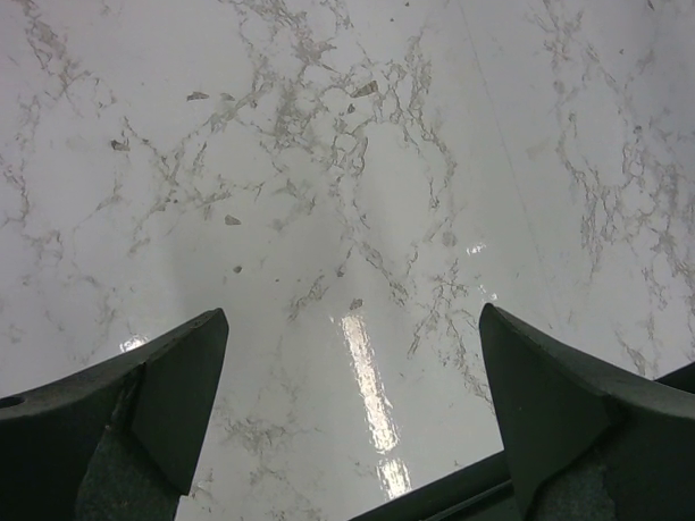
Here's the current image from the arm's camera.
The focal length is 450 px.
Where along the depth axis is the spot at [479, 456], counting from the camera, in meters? I'd estimate 0.331 m.
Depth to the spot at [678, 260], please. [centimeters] Roughly 41.9 cm from the viewpoint.
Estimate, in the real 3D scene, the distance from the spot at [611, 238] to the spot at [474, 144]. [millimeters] Estimated: 158 mm.
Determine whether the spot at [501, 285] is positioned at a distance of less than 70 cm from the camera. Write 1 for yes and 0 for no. 1
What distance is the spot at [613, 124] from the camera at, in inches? About 16.6 in from the camera.
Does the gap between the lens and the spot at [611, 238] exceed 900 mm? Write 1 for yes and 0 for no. 0
